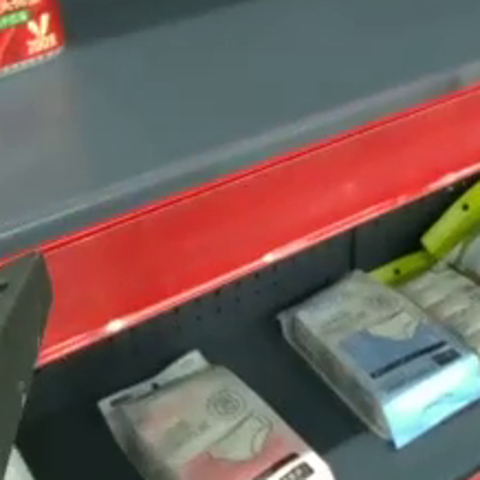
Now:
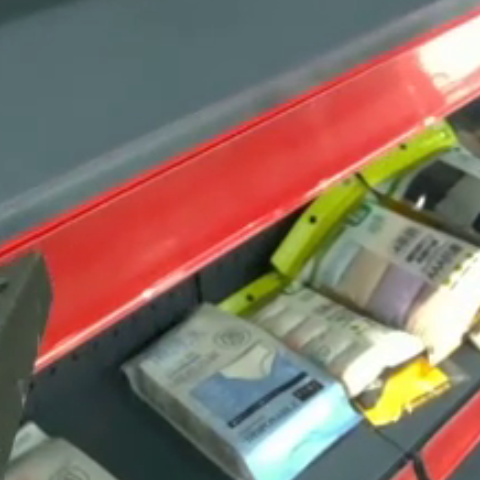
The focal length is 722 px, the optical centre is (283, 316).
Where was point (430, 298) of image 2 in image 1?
out of view
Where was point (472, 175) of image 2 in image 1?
out of view
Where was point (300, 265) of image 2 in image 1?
[448, 247]
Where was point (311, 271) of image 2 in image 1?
[458, 254]
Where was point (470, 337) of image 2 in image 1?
out of view
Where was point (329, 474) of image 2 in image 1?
[455, 435]
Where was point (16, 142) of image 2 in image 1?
[291, 83]
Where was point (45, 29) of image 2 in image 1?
[299, 3]
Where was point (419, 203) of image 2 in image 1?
out of view
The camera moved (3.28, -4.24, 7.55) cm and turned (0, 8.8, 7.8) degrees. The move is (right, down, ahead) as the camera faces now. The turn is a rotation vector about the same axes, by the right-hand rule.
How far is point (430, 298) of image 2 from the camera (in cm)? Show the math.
In image 1: out of view, so can't triangulate
Estimated depth ≈ 72.9 cm
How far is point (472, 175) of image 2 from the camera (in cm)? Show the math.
In image 1: out of view, so can't triangulate
Estimated depth ≈ 80.8 cm
